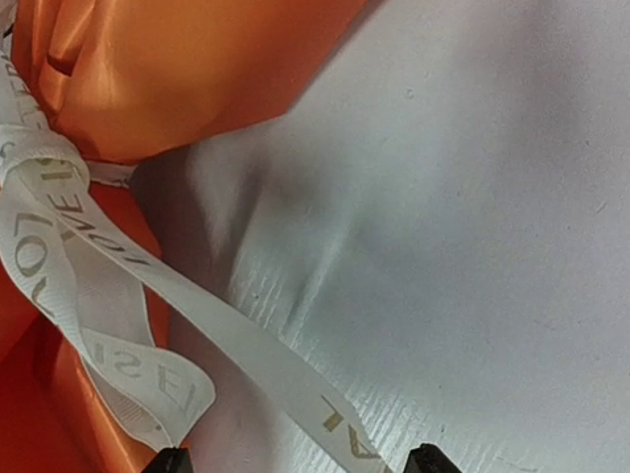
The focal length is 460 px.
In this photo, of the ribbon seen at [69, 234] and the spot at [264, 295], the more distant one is the spot at [264, 295].
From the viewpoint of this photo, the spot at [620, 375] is 127 mm away.
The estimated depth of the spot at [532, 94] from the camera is 137 mm.
